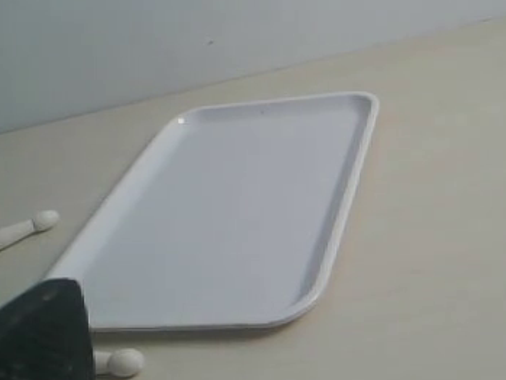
The distance from the fingertips to the tray at (216, 235) is 38.2 centimetres.
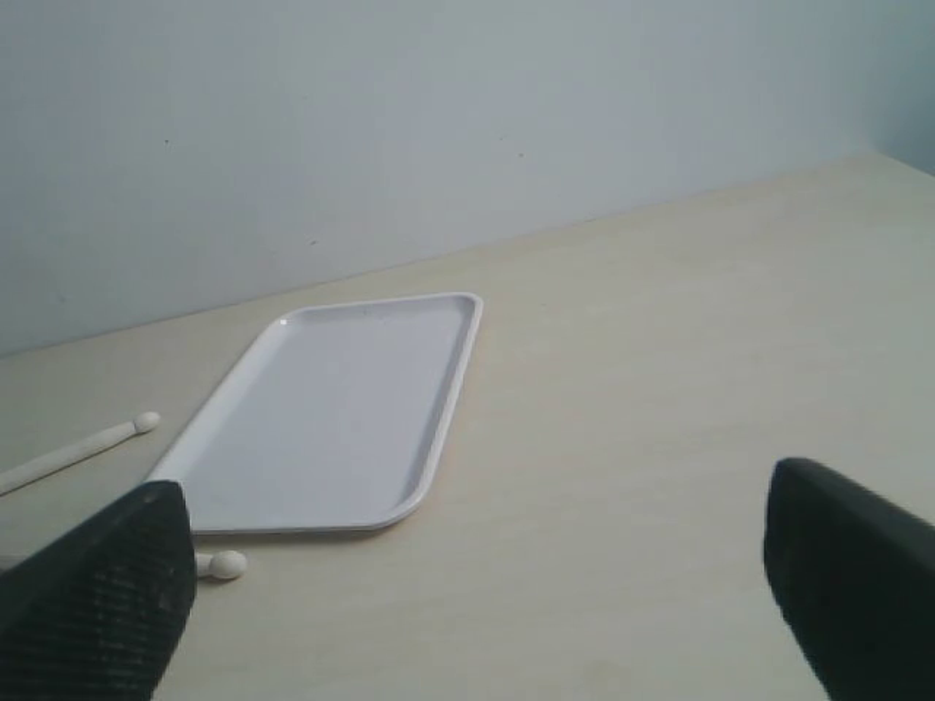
The distance from the fingertips to the tray at (319, 437) is 38.2 centimetres.
